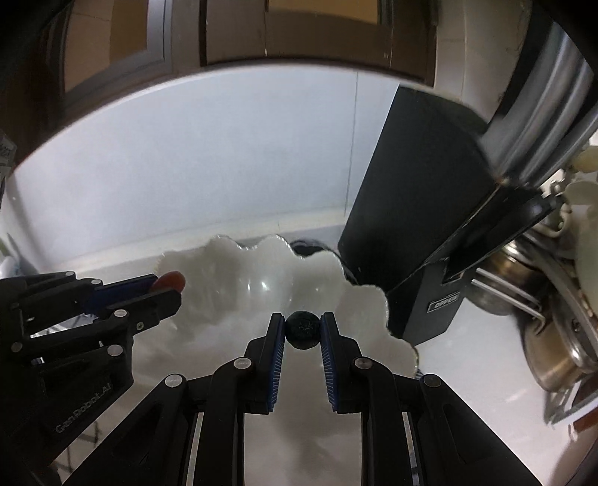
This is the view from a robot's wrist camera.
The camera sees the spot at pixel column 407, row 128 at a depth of 5.1 inches.
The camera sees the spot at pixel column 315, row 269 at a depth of 9.0 inches.
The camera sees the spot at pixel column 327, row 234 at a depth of 12.4 inches.
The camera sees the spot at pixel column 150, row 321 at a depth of 3.9 inches.
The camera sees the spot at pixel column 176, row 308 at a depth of 4.9 inches.
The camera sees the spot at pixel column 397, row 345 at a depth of 6.2 inches.
